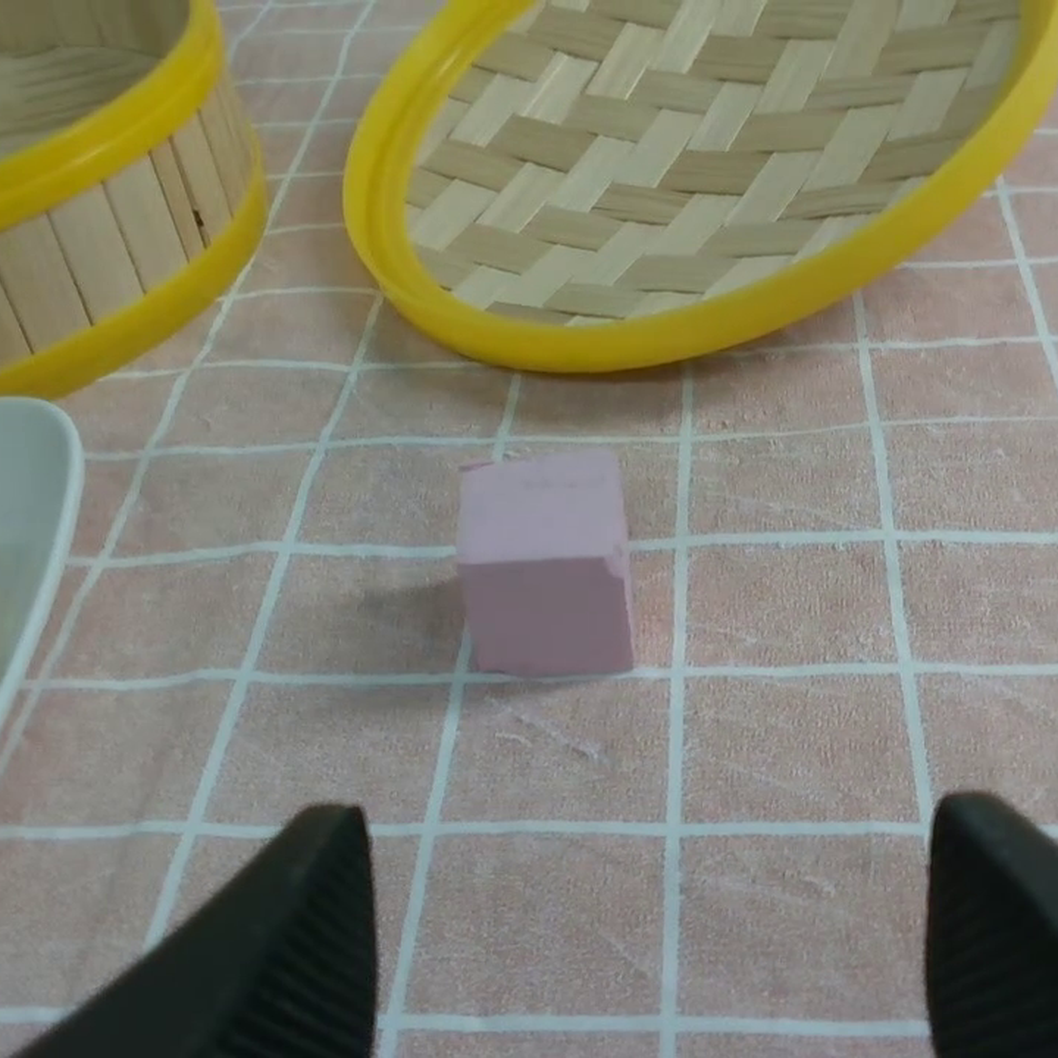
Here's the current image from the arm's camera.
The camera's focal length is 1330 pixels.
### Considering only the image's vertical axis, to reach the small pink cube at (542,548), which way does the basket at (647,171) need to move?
down

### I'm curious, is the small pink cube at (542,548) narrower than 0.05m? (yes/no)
Yes.

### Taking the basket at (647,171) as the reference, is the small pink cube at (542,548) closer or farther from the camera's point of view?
closer

